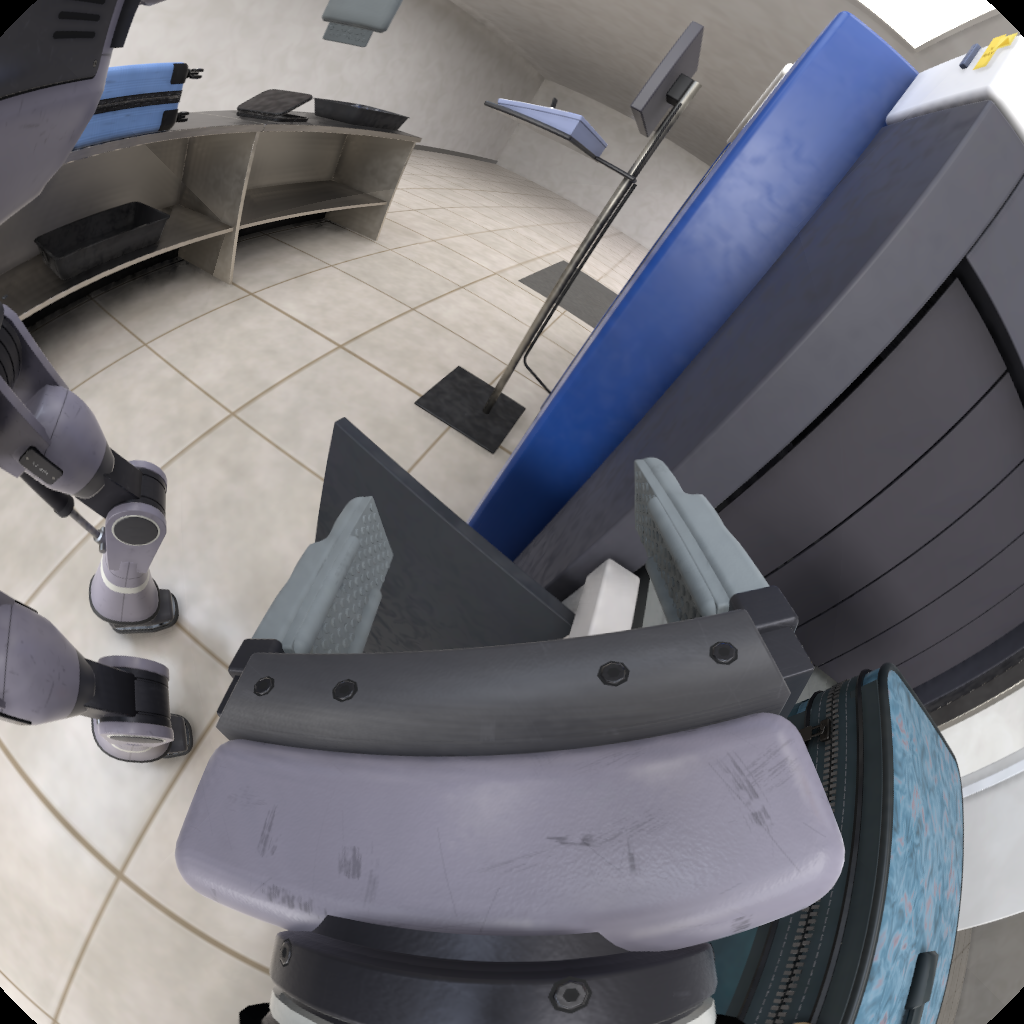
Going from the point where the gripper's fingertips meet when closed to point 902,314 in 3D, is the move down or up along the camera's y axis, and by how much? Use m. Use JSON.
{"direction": "up", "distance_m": 0.135}

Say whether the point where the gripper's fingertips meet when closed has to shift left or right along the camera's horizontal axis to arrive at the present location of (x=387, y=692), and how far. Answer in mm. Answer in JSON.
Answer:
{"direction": "left", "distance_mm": 17}

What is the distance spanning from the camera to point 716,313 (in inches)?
16.04

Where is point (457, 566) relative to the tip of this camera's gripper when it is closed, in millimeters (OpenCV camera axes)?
(-54, 57, 281)

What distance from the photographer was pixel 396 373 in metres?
1.62

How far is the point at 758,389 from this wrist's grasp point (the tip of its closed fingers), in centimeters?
22.8

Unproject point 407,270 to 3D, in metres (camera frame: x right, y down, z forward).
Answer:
(-0.649, -1.500, 2.266)

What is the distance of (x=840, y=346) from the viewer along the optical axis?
0.21 metres

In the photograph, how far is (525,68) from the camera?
6301mm

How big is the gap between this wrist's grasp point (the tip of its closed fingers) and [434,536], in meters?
0.28

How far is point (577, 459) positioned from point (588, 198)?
12712mm

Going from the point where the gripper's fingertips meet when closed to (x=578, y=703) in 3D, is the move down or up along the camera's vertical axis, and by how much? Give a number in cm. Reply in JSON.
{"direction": "down", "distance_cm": 2.8}

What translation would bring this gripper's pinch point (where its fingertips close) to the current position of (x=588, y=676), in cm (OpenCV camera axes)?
(1.4, 2.5, -9.5)

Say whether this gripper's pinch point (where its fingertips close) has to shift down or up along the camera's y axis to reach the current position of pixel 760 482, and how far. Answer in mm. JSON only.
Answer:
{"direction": "up", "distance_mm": 26}

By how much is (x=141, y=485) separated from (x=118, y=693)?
1.043ft

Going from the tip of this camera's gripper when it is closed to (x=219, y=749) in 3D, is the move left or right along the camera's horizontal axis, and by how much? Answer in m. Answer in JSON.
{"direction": "left", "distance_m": 0.046}

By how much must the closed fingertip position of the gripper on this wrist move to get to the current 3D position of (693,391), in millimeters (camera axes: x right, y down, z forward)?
(186, -121, 233)

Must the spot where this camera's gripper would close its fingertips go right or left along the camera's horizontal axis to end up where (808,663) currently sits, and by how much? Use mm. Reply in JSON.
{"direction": "right", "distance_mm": 57}

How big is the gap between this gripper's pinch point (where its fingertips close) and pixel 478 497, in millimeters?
1282

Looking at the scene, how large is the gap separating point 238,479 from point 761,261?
4.210ft
